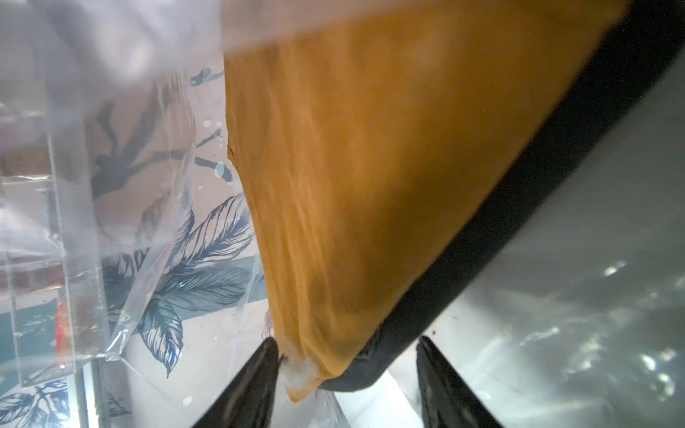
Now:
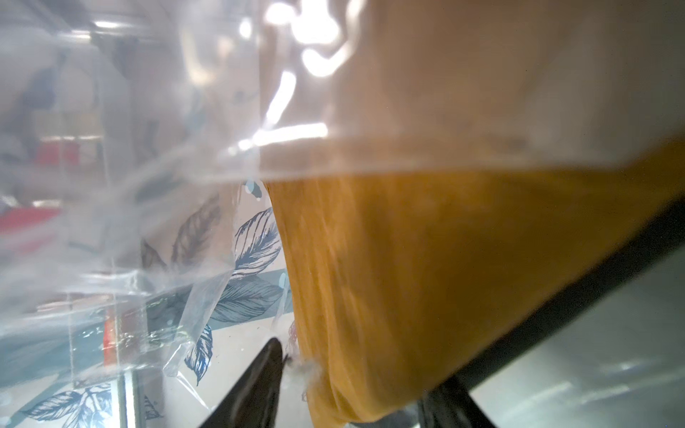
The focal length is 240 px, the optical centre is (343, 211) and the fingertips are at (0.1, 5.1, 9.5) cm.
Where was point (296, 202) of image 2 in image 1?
[264, 169]
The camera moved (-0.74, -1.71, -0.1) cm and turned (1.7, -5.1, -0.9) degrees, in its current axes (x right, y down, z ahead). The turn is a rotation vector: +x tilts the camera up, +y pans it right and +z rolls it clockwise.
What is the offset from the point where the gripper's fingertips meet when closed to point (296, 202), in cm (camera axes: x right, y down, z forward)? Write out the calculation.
Same point in image 1: (264, 169)
Lens distortion: small, but non-square pixels can throw off triangulation
Estimated depth ≈ 16.9 cm
Right of the camera = (x - centre x) · depth / focal length = (296 - 343) · 16.9 / 240 = -3.3 cm
Down from the camera = (y - centre y) · depth / focal length = (202 - 211) · 16.9 / 240 = -0.6 cm
Offset = (right, down, depth) - fingertips = (-3.3, -0.6, 16.9) - (0.1, 5.1, 9.5) = (-3.4, -5.7, 7.4) cm
Is that point where the fingertips would close? no
